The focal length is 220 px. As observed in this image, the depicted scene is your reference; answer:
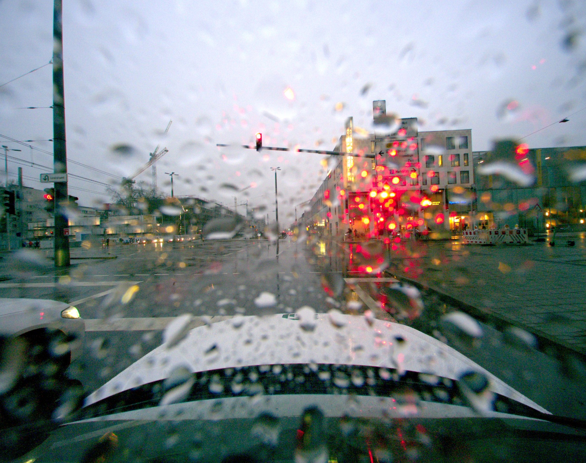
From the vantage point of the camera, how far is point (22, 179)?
9.46 m

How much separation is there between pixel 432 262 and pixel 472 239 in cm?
1061

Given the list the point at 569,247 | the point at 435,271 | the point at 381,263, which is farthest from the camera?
the point at 569,247

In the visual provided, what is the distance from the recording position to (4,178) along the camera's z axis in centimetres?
910

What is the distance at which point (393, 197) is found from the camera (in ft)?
148

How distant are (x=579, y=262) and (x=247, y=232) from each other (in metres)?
45.5

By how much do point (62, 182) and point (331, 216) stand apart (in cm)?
5346

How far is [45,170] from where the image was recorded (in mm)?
9836

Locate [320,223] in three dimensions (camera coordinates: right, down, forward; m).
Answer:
(5.94, -1.61, 56.86)

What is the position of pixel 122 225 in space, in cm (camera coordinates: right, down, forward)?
(-5305, -138, 6657)

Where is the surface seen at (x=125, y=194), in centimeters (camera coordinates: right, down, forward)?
(-5872, -1195, 7484)

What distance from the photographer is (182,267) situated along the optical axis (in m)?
9.34

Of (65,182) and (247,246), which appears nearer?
(65,182)

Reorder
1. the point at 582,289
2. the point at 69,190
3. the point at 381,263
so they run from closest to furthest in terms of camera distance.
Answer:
the point at 582,289, the point at 381,263, the point at 69,190

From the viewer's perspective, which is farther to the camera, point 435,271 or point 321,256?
point 321,256

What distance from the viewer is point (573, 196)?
52.1 metres

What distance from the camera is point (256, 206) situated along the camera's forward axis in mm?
39334

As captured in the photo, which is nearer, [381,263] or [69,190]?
[381,263]

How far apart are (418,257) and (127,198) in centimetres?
9010

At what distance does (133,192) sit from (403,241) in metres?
84.3

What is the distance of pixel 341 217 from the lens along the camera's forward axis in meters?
49.9

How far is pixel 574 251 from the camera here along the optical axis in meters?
9.81

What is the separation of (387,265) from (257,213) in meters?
32.6
